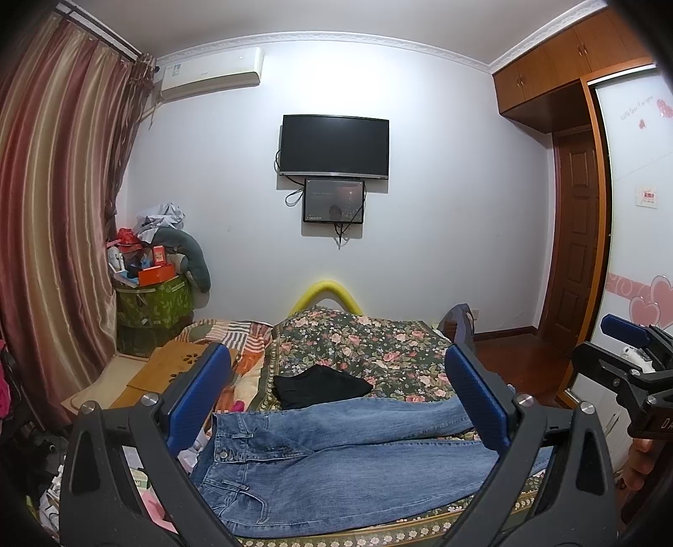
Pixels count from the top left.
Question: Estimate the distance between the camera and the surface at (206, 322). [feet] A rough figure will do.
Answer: 4 ft

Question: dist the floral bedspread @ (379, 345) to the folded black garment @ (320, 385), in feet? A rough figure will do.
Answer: 1 ft

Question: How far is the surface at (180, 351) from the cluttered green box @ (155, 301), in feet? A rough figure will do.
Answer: 2 ft

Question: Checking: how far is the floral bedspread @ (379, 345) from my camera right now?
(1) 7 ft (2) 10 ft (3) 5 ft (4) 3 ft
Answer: (4)

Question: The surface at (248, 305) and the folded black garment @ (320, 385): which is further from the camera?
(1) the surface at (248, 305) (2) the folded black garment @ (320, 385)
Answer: (1)

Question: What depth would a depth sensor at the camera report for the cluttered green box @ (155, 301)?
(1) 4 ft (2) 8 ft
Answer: (1)

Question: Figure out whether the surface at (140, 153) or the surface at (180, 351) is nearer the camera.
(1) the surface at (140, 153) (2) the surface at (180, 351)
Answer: (2)

